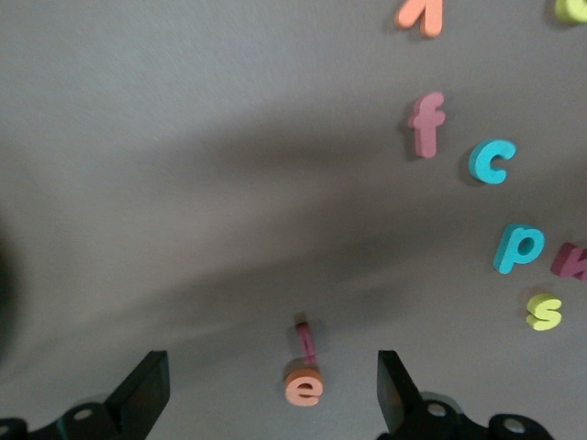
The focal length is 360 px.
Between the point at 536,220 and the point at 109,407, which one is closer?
the point at 109,407

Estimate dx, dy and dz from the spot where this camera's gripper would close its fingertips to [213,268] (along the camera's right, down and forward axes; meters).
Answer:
(-0.038, -0.037, 0.042)

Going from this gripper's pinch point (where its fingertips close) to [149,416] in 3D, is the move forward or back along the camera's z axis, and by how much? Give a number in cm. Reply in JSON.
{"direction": "back", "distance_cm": 3.4}

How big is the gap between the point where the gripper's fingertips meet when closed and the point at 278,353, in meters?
0.07

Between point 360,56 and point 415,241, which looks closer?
point 360,56

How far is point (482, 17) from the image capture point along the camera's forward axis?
0.18 metres

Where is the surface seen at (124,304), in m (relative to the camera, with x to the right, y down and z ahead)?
(-0.101, 0.047, 0.208)

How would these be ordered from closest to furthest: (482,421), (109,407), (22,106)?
(109,407) → (22,106) → (482,421)

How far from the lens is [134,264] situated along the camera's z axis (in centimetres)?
20.0

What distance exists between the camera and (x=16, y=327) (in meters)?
0.20

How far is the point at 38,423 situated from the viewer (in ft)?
0.75

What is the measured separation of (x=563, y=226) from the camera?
0.22 metres

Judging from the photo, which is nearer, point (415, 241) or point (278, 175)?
point (278, 175)

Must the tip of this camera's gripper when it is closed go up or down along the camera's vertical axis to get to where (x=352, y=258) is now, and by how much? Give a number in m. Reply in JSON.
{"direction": "up", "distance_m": 0.041}

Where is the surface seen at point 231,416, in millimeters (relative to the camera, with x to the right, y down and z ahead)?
(-45, 133, 244)

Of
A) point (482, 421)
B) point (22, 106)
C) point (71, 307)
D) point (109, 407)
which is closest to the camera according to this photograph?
point (109, 407)

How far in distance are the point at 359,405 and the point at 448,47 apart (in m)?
0.23

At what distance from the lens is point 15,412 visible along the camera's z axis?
22.4cm

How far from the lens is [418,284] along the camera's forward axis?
0.22 metres

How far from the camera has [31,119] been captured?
0.17m

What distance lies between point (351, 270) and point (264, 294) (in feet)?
0.18

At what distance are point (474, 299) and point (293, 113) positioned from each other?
16.8cm

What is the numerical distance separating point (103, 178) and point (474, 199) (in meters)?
0.21

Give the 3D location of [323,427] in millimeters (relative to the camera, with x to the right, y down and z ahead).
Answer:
(20, 148, 256)

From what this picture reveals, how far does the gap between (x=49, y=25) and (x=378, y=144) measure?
16.6cm

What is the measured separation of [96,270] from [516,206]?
0.25 meters

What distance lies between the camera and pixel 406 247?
0.705 feet
